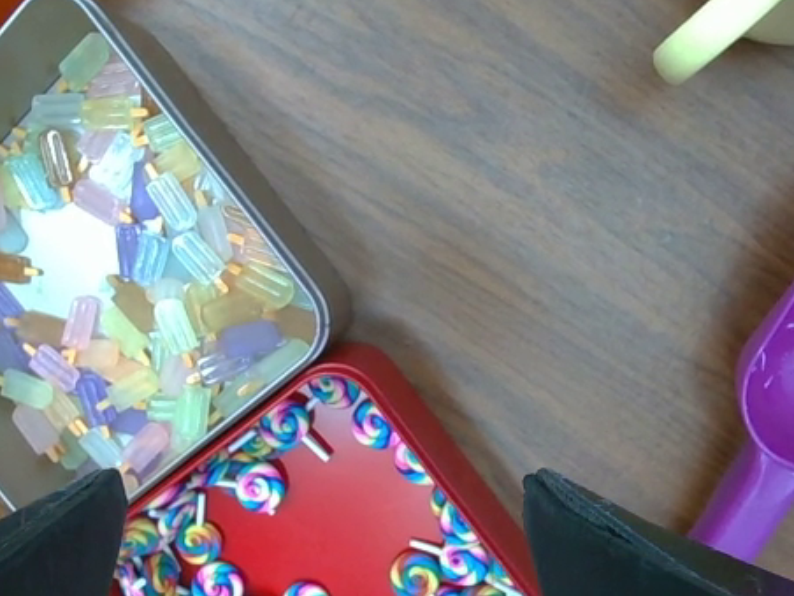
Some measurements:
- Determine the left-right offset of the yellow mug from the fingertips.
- Estimate: 14 centimeters to the right.
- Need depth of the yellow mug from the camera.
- Somewhere near 21 centimeters.
